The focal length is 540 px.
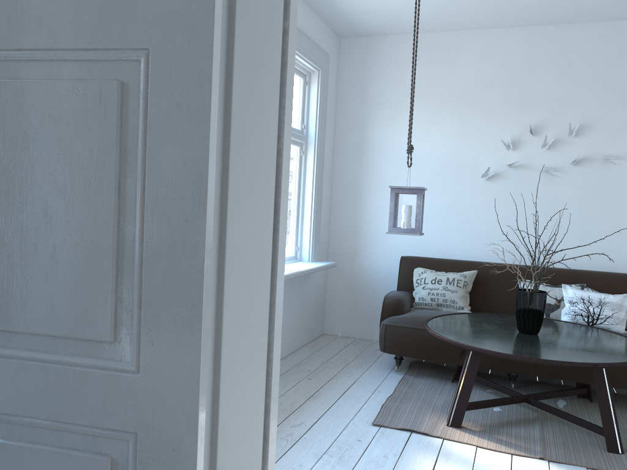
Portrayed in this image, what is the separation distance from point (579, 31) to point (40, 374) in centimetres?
469

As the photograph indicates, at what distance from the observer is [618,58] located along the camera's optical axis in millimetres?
4286

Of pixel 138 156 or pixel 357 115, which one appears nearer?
pixel 138 156

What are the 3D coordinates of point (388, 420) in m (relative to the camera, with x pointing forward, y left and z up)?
(3.16, -0.44, -1.02)

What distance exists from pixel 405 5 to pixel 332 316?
2.79 metres

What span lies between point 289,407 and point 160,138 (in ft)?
8.48

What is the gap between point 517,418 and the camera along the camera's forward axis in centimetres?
329

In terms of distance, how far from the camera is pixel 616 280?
13.6ft

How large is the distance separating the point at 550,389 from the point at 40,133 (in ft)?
12.6

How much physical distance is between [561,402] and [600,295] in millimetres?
862

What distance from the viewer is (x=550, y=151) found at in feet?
14.7

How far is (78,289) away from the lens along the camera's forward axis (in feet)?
3.42

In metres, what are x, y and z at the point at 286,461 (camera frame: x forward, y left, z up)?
(2.59, 0.13, -1.03)

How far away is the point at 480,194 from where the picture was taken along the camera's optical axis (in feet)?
15.4

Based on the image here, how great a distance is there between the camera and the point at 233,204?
108 centimetres

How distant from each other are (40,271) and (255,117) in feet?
1.72

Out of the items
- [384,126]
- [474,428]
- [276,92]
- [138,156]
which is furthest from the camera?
[384,126]

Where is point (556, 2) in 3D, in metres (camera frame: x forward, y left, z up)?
(3.99, -1.79, 1.78)

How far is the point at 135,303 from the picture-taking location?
40.2 inches

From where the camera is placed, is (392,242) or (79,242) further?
(392,242)

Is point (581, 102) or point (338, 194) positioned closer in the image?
point (581, 102)

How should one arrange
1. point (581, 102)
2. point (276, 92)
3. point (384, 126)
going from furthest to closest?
point (384, 126)
point (581, 102)
point (276, 92)

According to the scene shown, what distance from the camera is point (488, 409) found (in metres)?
3.43
